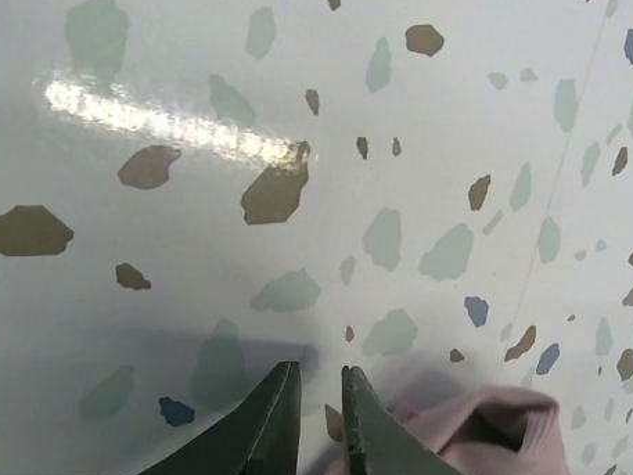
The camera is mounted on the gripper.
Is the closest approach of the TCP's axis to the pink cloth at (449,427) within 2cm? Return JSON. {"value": false}
